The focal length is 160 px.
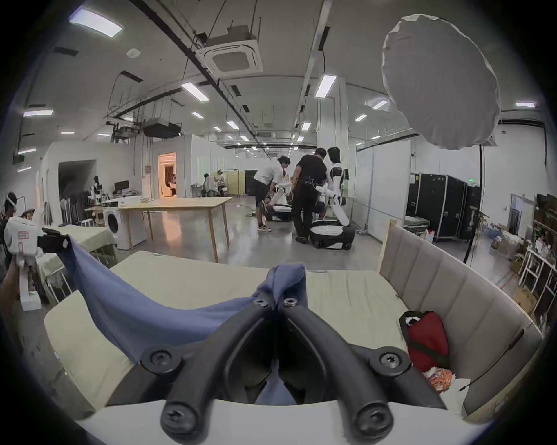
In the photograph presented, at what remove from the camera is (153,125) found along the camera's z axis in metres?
4.272

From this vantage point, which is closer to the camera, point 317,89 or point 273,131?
point 317,89

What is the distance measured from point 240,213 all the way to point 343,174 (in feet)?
10.863

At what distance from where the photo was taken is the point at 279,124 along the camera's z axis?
744.4cm

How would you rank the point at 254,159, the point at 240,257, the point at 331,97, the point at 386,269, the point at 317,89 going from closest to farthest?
the point at 386,269 → the point at 240,257 → the point at 317,89 → the point at 331,97 → the point at 254,159

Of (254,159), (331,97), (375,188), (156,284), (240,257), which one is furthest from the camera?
(254,159)

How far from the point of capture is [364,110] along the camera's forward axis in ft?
17.954

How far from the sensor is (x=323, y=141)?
17.046 ft

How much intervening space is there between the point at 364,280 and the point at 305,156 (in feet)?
6.540

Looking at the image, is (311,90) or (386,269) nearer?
(386,269)

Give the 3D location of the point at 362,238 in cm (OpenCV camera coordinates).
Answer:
(160.0, 30.2, 289.0)

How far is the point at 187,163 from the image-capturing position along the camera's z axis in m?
6.049

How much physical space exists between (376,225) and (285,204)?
2205 mm

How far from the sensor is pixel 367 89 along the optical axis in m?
4.524

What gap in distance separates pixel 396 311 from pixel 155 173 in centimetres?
883.2

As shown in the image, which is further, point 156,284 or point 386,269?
point 386,269

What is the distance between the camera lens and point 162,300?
0.650 meters

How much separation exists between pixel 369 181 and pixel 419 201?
66.13 inches

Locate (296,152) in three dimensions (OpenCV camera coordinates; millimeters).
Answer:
(842, -3377, 7491)

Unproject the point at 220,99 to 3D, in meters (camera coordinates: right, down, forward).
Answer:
(-2.421, -5.139, 5.345)

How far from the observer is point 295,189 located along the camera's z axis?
2439 mm

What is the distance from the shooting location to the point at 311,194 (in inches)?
94.03

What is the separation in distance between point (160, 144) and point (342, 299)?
8.671 meters
